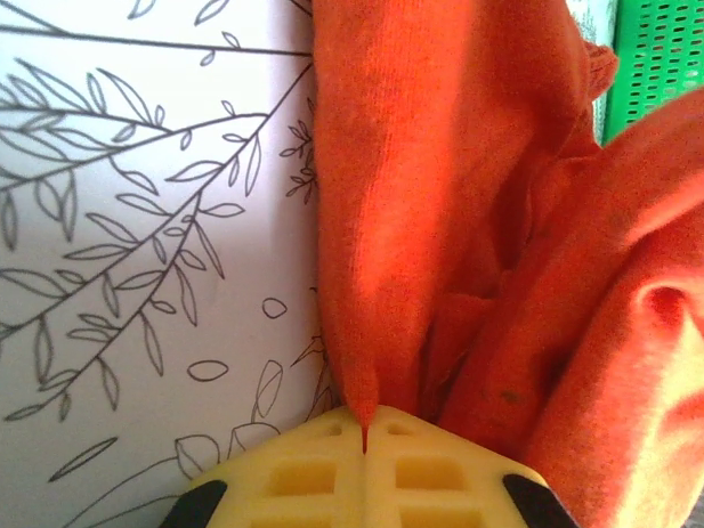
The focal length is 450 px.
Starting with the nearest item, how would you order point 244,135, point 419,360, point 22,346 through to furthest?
point 22,346 → point 244,135 → point 419,360

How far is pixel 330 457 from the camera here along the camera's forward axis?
71 millimetres

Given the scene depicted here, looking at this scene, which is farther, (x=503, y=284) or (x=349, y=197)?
(x=503, y=284)

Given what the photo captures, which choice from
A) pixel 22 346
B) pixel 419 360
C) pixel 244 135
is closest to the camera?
pixel 22 346

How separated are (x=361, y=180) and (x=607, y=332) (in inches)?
1.96

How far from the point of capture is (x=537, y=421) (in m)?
0.09

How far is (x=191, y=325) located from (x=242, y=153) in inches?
1.05

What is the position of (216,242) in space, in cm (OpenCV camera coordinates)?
(-2.0, -0.3, 6.6)

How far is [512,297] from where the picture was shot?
0.318 ft

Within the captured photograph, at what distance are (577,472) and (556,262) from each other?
0.126ft

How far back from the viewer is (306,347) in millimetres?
86

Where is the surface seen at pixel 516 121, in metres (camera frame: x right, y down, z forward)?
(0.038, -0.033, 0.102)

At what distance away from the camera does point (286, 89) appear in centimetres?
7.3

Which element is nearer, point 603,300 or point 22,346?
point 22,346

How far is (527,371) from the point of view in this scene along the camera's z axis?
8.8cm

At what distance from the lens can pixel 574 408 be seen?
0.08m

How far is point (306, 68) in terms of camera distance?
76 millimetres

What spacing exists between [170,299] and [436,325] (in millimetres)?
58

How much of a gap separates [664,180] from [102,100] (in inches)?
3.37

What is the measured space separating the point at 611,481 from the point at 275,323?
65 mm

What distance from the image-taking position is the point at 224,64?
63mm

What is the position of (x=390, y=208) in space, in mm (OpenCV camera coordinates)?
(7, -9, 76)

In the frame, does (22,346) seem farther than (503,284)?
No
